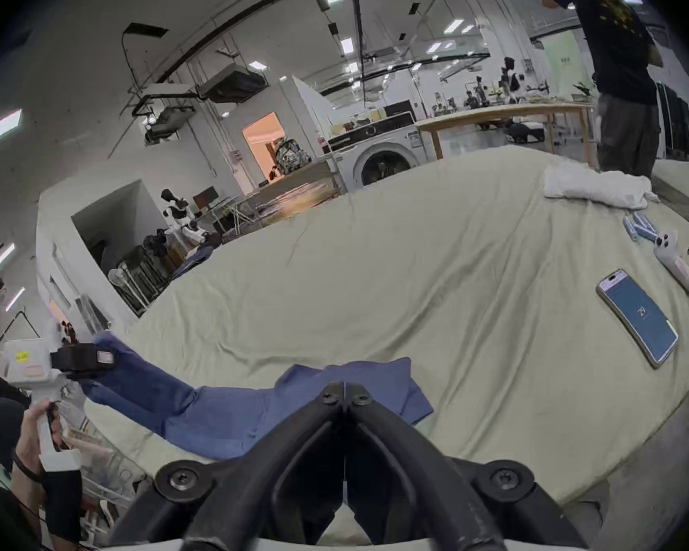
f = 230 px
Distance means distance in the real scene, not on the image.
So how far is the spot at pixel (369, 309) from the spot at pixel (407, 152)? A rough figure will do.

140 cm

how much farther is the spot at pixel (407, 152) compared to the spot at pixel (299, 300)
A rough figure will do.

92 cm

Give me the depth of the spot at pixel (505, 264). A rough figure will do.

31 cm

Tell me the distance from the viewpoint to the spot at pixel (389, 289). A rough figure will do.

39 cm

